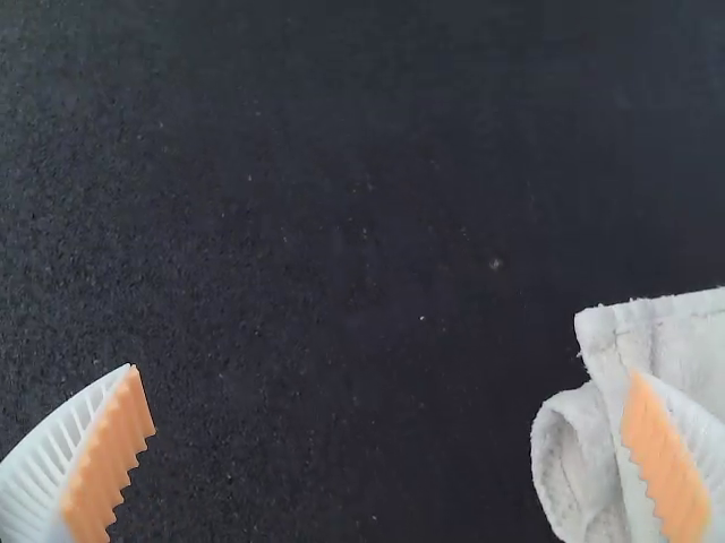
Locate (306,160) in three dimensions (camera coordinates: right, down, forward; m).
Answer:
(-0.032, -0.047, 0.236)

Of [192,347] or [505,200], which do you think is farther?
[505,200]

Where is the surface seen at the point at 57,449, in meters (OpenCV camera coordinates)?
(-0.059, 0.029, 0.091)

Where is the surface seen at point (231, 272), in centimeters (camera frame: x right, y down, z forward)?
(-5.6, -0.4, 21.6)

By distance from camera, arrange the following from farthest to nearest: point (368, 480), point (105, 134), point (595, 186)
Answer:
point (595, 186) > point (105, 134) > point (368, 480)

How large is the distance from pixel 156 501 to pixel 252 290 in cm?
8.3

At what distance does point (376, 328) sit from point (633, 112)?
16.7cm

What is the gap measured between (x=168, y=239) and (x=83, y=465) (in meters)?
0.138

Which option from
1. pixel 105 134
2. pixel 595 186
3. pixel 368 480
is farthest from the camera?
pixel 595 186

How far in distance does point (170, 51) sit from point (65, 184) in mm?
77

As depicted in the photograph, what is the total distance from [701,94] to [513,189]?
0.144 meters

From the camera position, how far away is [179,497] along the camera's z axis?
0.186 m

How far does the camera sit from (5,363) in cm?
19.0

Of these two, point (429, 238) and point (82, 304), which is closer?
point (82, 304)

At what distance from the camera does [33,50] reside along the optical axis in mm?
238

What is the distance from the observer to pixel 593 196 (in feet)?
0.821

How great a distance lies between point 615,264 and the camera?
240 mm

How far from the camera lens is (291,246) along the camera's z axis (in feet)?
0.731

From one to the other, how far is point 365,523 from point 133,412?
0.105 m

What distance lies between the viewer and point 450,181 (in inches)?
9.52

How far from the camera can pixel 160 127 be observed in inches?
9.14

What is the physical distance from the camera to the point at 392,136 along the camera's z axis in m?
0.245

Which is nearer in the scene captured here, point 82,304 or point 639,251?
point 82,304
